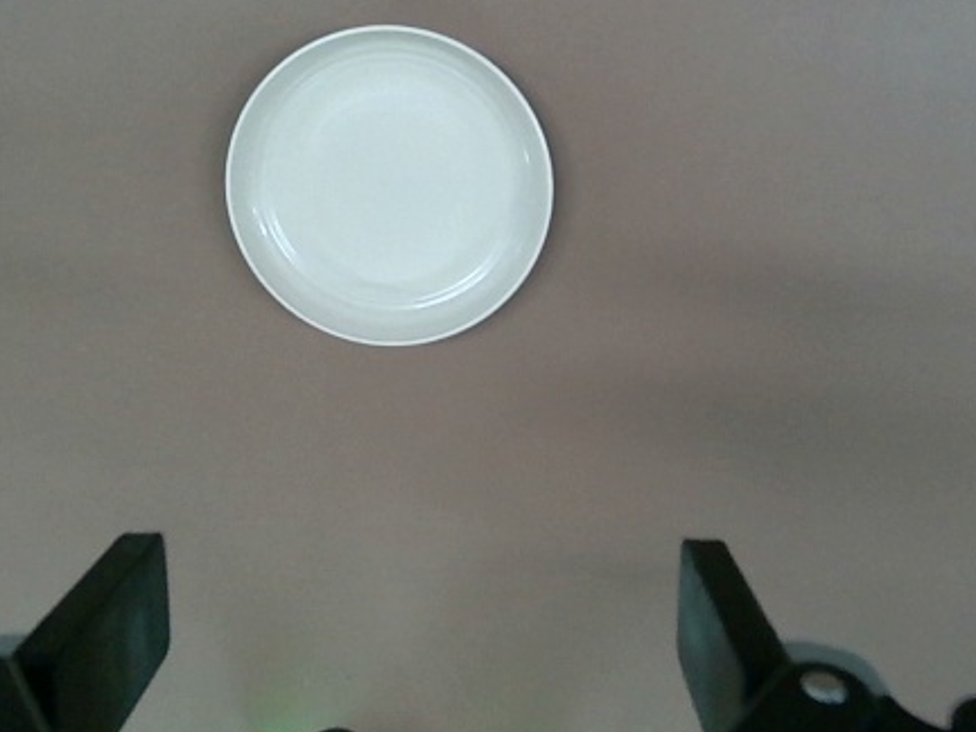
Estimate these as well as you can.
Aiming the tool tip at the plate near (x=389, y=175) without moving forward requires 48 millimetres to the left and 56 millimetres up.
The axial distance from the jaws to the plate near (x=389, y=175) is 396 millimetres.
